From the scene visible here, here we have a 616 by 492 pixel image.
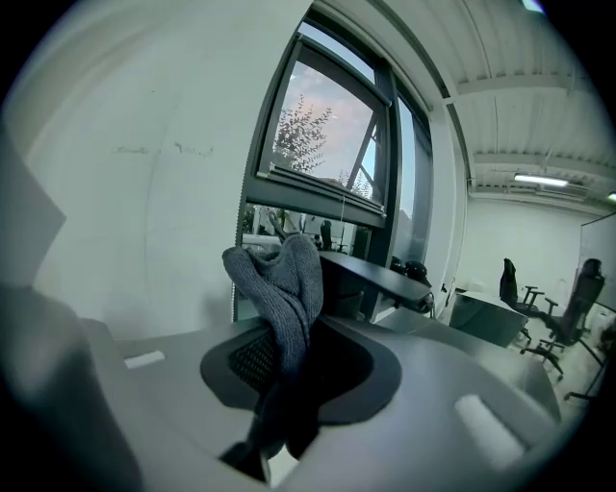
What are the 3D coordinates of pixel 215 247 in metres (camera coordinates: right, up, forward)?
(-0.097, -0.006, 0.143)

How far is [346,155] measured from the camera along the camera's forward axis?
63.0cm

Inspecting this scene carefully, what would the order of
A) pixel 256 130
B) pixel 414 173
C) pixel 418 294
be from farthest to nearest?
1. pixel 414 173
2. pixel 256 130
3. pixel 418 294

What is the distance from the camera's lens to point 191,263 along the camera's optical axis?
131 mm

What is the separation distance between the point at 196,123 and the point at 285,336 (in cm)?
21.6

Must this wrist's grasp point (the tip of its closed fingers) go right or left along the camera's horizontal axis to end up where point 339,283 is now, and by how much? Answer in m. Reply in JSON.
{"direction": "right", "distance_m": 0.033}

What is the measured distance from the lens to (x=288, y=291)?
0.313 ft

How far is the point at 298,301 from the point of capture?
94 millimetres

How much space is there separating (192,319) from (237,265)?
4.80 inches

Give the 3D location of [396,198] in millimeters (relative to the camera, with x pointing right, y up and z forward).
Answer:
(526, 249, 738)

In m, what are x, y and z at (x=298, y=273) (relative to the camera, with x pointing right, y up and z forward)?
(-0.004, -0.022, 0.098)

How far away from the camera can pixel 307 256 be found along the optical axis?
10.0cm

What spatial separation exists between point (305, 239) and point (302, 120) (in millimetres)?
630

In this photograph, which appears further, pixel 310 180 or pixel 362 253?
pixel 362 253

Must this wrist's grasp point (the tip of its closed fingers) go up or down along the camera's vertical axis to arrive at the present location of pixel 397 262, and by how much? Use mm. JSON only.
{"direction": "down", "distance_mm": 143}

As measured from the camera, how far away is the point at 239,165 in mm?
143

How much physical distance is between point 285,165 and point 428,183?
162.4 centimetres

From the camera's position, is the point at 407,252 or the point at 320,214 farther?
the point at 407,252

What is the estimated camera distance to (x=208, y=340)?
5.4cm

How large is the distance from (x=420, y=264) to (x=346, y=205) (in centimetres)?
103.5

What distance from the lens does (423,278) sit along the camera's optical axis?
1019mm

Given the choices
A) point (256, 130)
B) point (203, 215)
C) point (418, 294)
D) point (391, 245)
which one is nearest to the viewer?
point (418, 294)

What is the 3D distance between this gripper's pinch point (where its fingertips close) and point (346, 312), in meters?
0.050

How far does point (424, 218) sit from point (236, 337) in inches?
72.58

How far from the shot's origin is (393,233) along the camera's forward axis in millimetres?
768

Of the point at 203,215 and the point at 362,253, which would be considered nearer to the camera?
the point at 203,215

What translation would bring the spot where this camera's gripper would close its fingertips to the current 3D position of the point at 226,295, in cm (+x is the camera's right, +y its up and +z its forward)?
(-8.5, -1.1, 4.8)
